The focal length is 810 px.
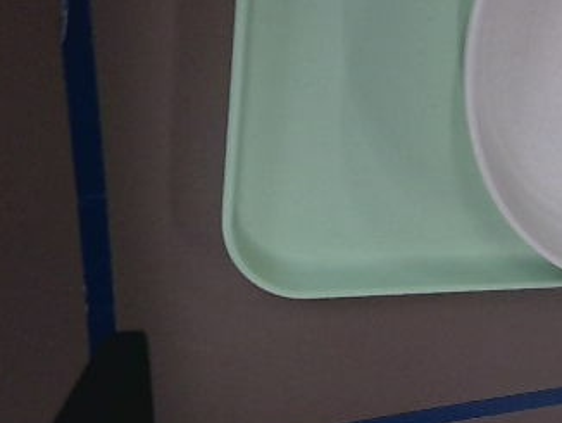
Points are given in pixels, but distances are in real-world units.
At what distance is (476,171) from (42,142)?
16.3 cm

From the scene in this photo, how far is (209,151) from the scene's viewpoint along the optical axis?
28.6 centimetres

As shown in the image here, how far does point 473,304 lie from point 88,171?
17.2cm

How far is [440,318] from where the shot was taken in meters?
0.345

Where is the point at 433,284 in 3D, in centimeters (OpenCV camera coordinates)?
(6.1, 2.9, 32.2)

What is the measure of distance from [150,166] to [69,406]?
16.8cm

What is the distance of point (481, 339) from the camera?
1.169 ft

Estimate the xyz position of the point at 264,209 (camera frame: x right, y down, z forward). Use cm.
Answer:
(-0.6, -0.1, 30.0)

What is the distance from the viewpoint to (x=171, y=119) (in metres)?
0.278

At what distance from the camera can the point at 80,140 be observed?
10.76 inches

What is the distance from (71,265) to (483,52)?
164 millimetres

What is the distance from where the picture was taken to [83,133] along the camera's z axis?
27.2 centimetres

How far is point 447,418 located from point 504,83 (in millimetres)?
161

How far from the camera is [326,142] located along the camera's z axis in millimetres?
294

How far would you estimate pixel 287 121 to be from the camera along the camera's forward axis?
0.943 ft

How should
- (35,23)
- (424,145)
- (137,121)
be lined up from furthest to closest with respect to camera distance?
(424,145) > (137,121) > (35,23)

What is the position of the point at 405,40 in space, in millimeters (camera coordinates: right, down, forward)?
(45, -61, 284)

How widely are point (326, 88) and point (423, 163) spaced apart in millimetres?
51

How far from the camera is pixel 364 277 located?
1.038 ft

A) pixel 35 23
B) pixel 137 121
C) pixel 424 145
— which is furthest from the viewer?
pixel 424 145

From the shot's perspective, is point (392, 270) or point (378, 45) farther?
point (392, 270)

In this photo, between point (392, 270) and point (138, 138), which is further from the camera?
point (392, 270)
